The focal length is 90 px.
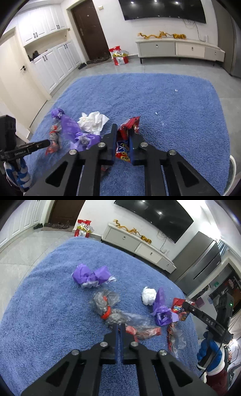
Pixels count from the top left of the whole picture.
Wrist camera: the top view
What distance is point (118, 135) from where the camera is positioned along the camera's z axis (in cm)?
10.7

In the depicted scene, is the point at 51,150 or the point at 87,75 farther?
the point at 87,75

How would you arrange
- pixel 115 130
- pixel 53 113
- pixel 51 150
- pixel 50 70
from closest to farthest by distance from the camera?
pixel 115 130
pixel 51 150
pixel 53 113
pixel 50 70

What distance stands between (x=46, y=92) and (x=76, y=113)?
190.3cm

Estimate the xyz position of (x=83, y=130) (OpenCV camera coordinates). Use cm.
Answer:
(-8.1, 5.8, 17.8)

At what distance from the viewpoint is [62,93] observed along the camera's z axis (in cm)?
157.4

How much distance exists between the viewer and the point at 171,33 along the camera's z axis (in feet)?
3.692

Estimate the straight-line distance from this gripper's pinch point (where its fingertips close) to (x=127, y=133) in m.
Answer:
0.024

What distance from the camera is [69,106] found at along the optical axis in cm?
29.1

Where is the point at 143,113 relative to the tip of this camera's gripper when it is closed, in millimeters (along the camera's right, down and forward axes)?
(44, -14, 67)

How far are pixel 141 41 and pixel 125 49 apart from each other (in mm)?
488

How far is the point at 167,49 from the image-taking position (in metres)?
1.185

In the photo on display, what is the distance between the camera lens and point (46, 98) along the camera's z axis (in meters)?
1.544

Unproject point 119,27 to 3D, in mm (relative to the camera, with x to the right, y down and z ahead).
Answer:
(-48, -1377, 1300)

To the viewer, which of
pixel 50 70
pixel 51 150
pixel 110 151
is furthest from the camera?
pixel 50 70

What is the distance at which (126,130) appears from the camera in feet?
0.350

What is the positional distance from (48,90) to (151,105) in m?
2.095

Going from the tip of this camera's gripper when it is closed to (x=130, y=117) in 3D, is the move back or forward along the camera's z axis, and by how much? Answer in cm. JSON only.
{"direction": "forward", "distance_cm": 6.9}

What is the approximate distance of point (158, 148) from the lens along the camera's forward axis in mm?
136

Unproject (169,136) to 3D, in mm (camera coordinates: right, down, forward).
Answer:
(84, 60, 145)

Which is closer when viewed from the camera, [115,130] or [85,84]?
[115,130]

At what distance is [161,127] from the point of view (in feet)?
0.531

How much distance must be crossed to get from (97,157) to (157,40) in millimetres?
1549

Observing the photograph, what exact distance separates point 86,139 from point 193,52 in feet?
5.859

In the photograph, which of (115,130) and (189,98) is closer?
(115,130)

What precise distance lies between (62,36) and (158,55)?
2623 mm

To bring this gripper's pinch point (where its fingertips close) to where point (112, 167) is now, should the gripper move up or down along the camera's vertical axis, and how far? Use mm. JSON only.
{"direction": "down", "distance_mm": 74}
